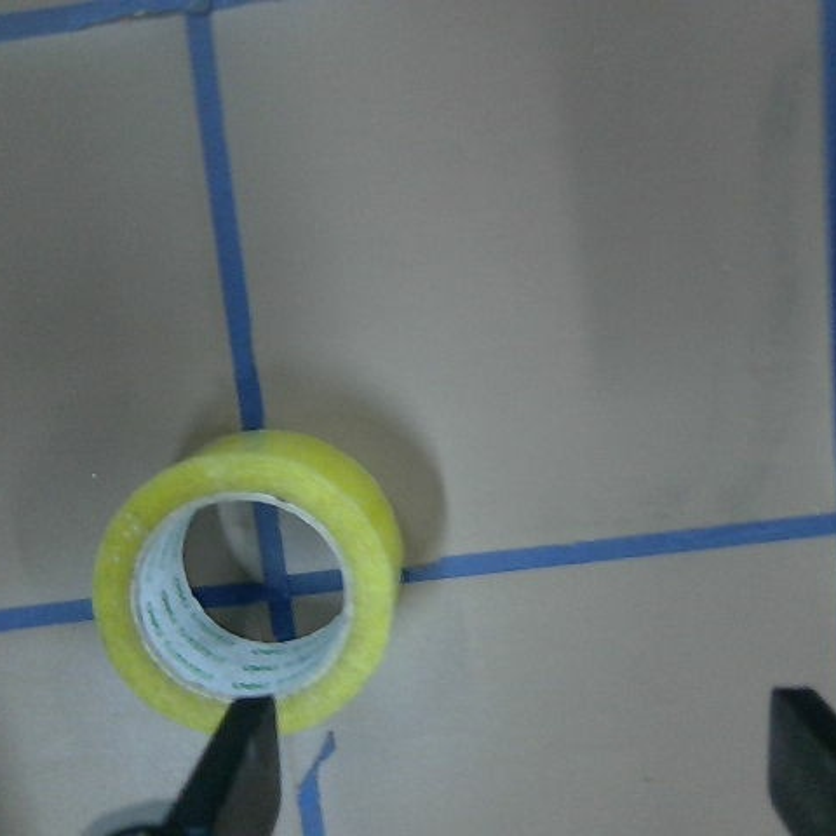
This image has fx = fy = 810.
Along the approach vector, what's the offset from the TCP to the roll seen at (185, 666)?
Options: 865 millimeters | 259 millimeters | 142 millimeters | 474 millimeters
142 millimeters
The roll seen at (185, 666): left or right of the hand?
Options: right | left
left
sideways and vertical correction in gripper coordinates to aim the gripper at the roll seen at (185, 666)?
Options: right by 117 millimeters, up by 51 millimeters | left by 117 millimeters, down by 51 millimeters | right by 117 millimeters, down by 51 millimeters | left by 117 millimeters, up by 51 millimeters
left by 117 millimeters, down by 51 millimeters
